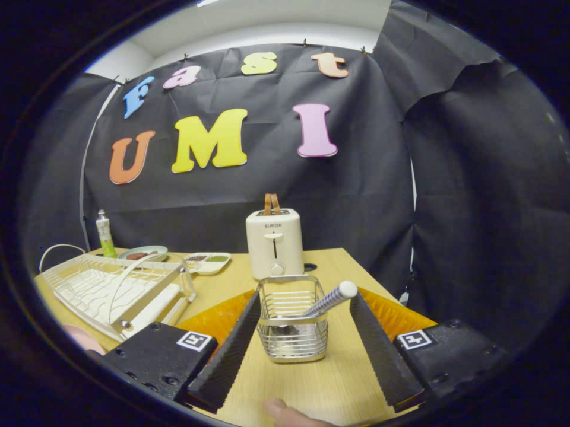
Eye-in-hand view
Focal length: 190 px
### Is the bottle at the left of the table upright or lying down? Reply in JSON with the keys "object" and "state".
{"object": "bottle", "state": "upright"}

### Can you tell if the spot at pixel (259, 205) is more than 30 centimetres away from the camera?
Yep.

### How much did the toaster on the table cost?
I can't tell the toaster's price from this photo.

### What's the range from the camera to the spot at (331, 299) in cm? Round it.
11 centimetres.

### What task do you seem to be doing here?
I seem to be handling a utensil with a striped handle at the wire basket, perhaps putting it in or taking it out.

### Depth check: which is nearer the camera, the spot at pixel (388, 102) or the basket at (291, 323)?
The basket at (291, 323).

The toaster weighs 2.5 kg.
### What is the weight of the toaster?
2.5 kg

